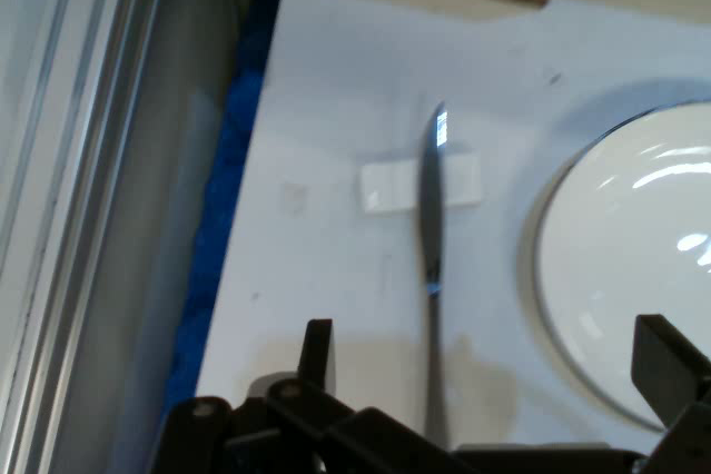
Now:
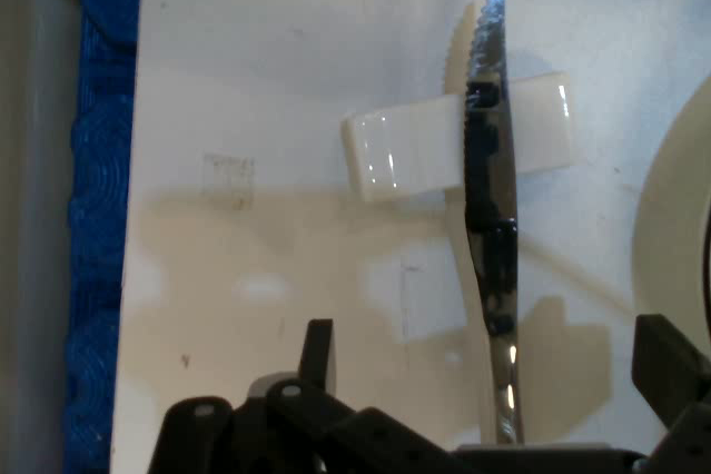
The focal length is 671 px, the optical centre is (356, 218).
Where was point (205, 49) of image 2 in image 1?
[290, 127]
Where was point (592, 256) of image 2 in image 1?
[491, 256]
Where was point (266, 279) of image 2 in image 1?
[306, 255]
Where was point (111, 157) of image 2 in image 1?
[228, 207]
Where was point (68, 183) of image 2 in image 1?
[197, 223]
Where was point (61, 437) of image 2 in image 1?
[162, 407]
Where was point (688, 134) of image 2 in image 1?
[548, 190]
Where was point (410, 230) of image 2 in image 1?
[389, 233]
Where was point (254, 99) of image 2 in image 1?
[312, 155]
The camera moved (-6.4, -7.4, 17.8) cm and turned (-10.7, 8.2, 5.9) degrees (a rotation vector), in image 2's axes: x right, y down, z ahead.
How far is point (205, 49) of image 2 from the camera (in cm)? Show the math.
In image 1: (290, 127)
Lens distortion: small
Corrected for the turn = (290, 127) rotated by (10.7, -8.2, -5.9) degrees = (169, 3)
Parallax in y = 3 - 49 = -46 px
Pixels from centre = 3 - 218 = -215 px
Depth = (focal length * move down - pixels from centre * move ahead) / parallax = (671 * (-7.4) - (-215) * 17.8) / (-46) = (-4965.4 - (-3827)) / (-46) = -1138.4 / (-46) = 24.7 cm
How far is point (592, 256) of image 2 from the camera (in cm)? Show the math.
In image 1: (491, 256)
Lens distortion: small
Corrected for the turn = (491, 256) rotated by (10.7, -8.2, -5.9) degrees = (391, 122)
Parallax in x = 391 - 592 = -201 px
Pixels from centre = 391 - 356 = 35 px
Depth = (focal length * move right - pixels from centre * move ahead) / parallax = (671 * (-6.4) - 35 * 17.8) / (-201) = (-4294.4 - 623) / (-201) = -4917.4 / (-201) = 24.5 cm
